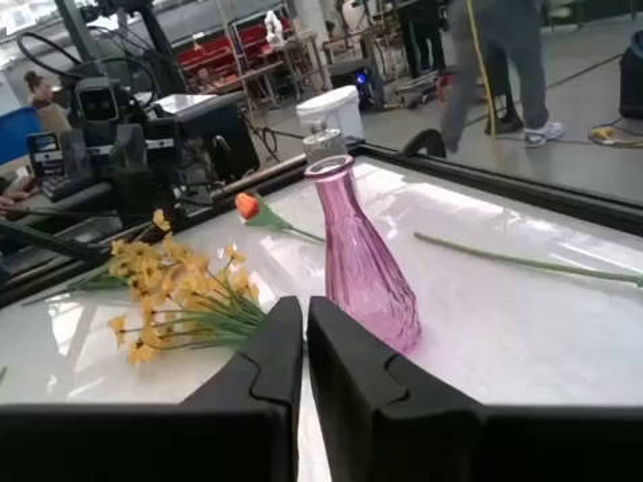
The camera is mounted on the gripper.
How far into the scene is the green stem at pixel (614, 276), counting from the camera? Answer in cm. Roughly is fine. Don't use digits. twenty-nine centimetres
How far is the green stem at pixel (614, 276) displaced sideways from the gripper fingers? Answer in cm. Roughly is fine. Don't use digits. right by twenty-three centimetres
